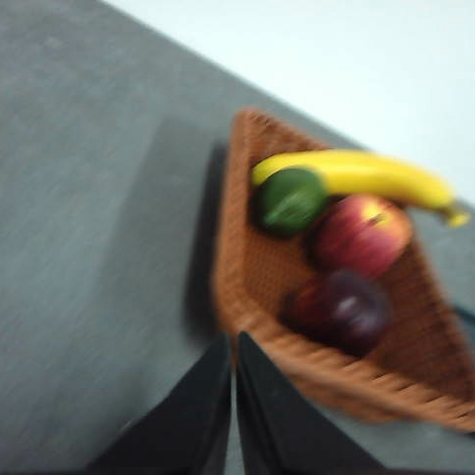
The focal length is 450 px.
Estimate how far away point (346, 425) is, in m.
0.295
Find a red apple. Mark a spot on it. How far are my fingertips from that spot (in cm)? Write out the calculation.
Where the fingertips would meet: pixel (237, 345), depth ~ 12.3 cm
Red apple: pixel (361, 232), depth ~ 34.8 cm
Forward = object depth - fingertip depth = 34.8 - 12.3 = 22.5 cm
Right of the fingertips ~ 9.8 cm
Down from the fingertips ~ -3.4 cm
Distance = sqrt(forward**2 + right**2 + down**2) = sqrt(22.5**2 + 9.8**2 + (-3.4)**2) = 24.8 cm
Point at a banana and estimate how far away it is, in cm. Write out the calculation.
Position in the image: (365, 175)
Opposite edges: (266, 159), (454, 198)
Size in the image = sqrt((454 - 266)**2 + (198 - 159)**2) = 192 px
Physical size ~ 17.4 cm
Distance from the camera = focal length * physical size / size in the image = 450 * 17.4 / 192 = 40.8 cm
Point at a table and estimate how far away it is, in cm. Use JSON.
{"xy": [29, 246], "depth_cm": 27.1}
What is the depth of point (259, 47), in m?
0.673
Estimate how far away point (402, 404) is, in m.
0.246
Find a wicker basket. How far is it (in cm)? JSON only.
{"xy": [375, 392], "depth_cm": 24.1}
